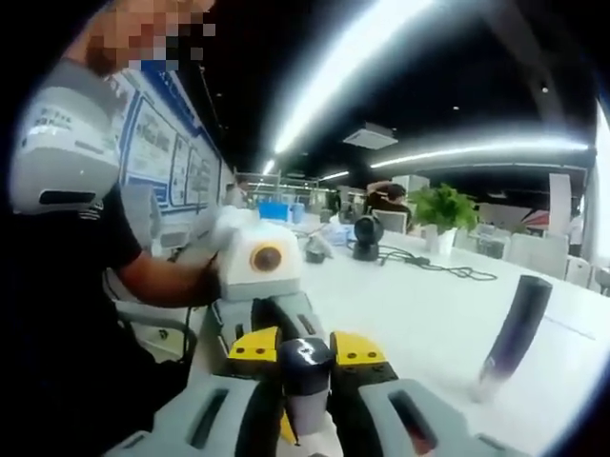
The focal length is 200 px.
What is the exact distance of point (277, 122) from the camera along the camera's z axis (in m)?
3.637

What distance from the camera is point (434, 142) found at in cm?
329.5

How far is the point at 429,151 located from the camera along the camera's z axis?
349.4 centimetres

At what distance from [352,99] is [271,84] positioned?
4.191 feet

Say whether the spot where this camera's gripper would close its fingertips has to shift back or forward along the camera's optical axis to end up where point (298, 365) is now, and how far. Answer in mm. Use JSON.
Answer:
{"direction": "back", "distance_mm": 46}

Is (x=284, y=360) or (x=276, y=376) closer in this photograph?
(x=276, y=376)

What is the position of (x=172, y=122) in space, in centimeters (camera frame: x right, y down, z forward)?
(-188.0, -148.0, 185.3)

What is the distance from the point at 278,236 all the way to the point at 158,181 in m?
2.627

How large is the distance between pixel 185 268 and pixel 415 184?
5.940 metres

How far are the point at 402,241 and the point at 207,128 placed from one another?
164.95 inches

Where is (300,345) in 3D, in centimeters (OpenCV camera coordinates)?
(-0.7, 5.7, 9.2)

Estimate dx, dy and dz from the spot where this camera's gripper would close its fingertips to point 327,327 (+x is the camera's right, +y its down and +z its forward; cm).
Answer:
(0.6, 6.9, 12.3)

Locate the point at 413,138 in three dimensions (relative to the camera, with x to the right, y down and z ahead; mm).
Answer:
(2005, -1949, 3414)

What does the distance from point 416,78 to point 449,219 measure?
2.319m

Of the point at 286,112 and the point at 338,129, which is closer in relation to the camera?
the point at 286,112

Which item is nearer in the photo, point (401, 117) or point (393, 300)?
point (393, 300)

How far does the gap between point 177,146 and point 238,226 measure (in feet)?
10.228

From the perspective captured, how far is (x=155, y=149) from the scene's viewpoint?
5.374 feet

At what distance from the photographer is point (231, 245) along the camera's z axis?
0.150 metres

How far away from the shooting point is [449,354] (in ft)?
0.569

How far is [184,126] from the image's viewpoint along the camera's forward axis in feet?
7.461

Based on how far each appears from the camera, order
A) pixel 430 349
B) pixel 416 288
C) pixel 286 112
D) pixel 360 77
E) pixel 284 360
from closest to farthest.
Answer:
1. pixel 284 360
2. pixel 430 349
3. pixel 416 288
4. pixel 360 77
5. pixel 286 112

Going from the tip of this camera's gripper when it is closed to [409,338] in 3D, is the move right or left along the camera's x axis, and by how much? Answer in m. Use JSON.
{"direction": "right", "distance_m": 0.115}

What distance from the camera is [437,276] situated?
0.482 meters

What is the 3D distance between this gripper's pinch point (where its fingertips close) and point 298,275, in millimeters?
64

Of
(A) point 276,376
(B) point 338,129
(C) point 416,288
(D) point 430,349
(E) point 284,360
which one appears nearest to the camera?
(A) point 276,376

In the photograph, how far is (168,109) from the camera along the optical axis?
64.48 inches
